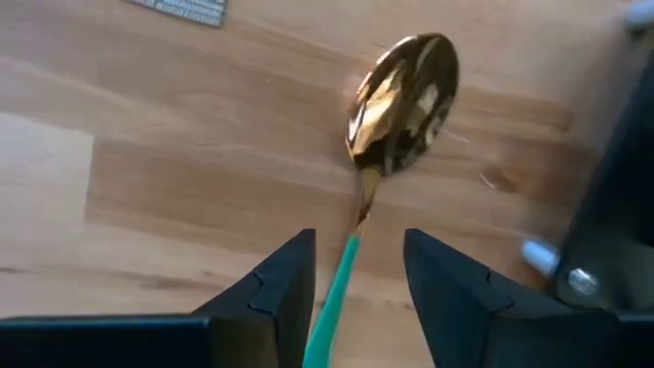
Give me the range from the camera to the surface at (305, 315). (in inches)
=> Approximately 3.4 inches.
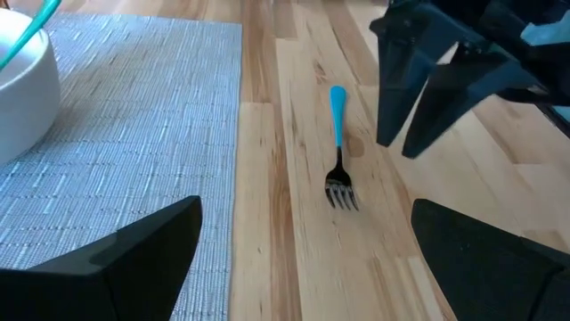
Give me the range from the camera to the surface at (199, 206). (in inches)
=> Approximately 4.1 inches.
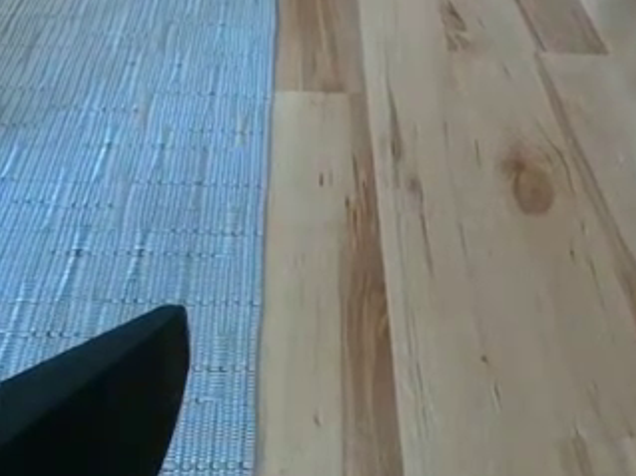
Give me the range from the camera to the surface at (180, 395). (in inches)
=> Approximately 4.1 inches.
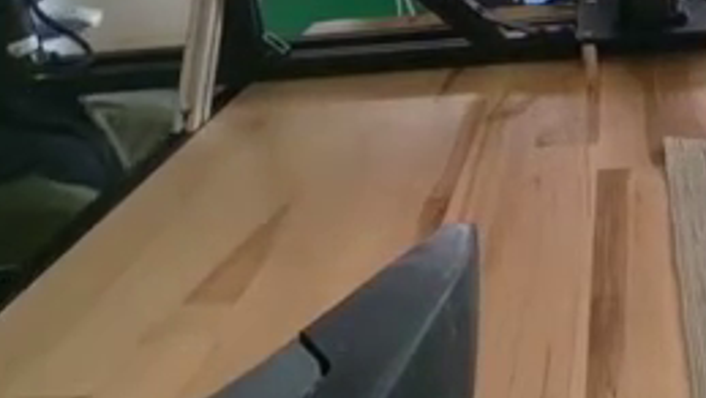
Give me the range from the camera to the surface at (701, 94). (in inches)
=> Approximately 23.9 inches.
